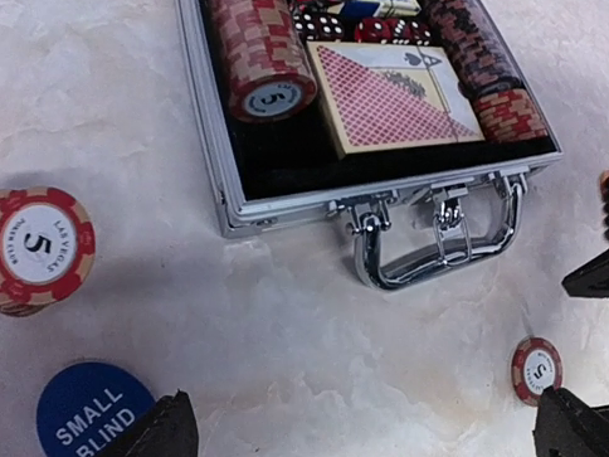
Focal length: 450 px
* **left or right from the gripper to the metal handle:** right
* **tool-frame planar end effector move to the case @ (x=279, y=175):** 1.2 in to the left, 1.0 in up
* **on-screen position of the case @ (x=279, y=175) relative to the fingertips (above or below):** above
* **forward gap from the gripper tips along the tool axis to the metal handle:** 4.6 in
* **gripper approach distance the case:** 3.4 in
